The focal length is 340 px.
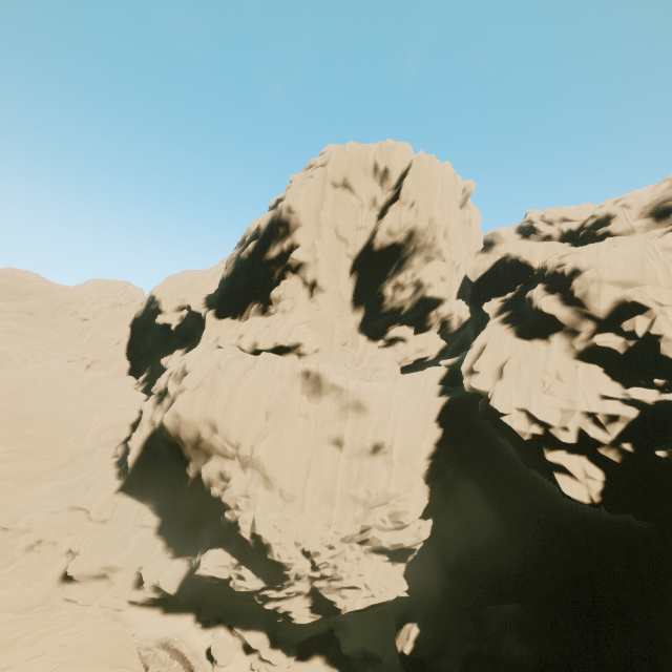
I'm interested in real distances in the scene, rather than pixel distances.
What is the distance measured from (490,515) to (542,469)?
425 centimetres

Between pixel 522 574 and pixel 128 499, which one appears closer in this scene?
pixel 522 574

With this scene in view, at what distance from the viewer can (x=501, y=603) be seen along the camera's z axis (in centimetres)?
1661

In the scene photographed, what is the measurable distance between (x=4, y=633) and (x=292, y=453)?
13.3m

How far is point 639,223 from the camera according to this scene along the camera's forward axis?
96.9 feet

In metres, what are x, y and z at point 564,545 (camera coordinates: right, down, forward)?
(11.25, 10.32, 16.55)

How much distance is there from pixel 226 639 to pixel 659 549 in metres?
23.3

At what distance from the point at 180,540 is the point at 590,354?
29984mm

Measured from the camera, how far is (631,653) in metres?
13.3

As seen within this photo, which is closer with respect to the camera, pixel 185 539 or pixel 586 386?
pixel 586 386

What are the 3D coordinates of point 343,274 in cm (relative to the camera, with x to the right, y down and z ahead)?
(69, -535, 2927)

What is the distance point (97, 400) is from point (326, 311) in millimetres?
22965

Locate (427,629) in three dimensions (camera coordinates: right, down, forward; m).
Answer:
(4.86, 15.52, 17.77)

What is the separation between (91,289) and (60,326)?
7790mm

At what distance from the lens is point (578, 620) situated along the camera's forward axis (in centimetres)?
1520

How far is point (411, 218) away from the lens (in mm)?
28562

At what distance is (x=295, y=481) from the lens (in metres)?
21.3

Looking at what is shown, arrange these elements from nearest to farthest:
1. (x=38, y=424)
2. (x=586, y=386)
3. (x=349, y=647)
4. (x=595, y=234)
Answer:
1. (x=586, y=386)
2. (x=349, y=647)
3. (x=38, y=424)
4. (x=595, y=234)

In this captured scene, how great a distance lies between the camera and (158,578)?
2141 centimetres

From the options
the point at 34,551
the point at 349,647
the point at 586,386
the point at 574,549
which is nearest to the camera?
the point at 574,549

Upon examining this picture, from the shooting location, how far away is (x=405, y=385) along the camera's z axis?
24.3m

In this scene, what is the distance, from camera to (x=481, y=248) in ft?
147

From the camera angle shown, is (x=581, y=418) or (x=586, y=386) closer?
(x=581, y=418)
